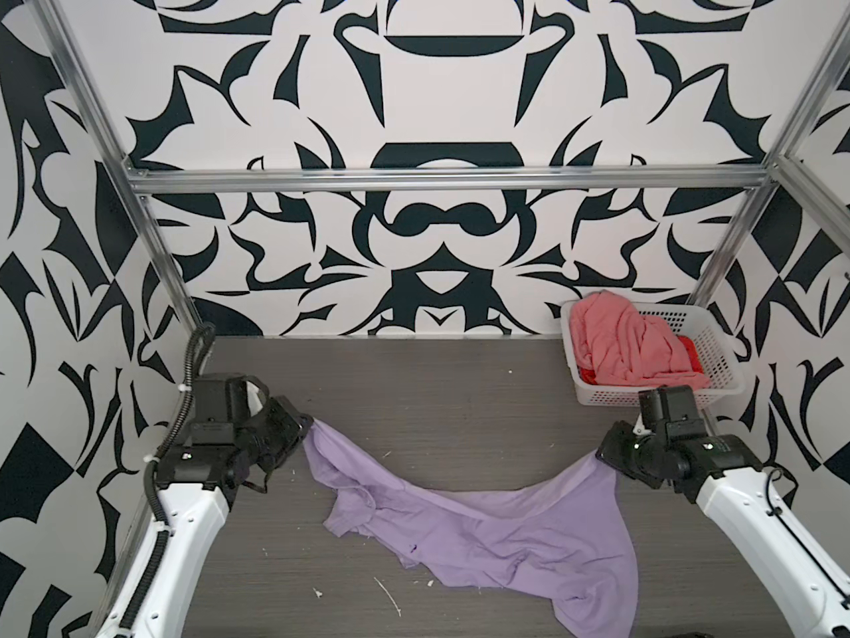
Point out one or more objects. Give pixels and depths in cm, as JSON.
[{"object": "red t-shirt", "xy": [586, 375], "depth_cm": 112.8}]
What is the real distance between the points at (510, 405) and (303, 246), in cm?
56.8
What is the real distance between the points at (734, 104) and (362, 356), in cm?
89.0
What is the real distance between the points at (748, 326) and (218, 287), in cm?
115.4
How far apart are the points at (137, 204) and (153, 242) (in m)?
0.083
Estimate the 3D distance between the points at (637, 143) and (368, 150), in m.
0.496
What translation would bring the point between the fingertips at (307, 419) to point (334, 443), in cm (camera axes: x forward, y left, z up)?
3.4, -3.7, -4.2
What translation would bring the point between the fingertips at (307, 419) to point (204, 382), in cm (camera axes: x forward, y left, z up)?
-22.0, 7.1, 5.6
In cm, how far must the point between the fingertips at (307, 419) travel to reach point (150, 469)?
28.2
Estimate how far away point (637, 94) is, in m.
0.860
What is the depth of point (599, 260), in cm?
113.5
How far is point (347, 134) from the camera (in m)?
0.911
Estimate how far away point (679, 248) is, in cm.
109.7
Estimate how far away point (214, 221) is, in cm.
104.3
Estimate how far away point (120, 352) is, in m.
0.980
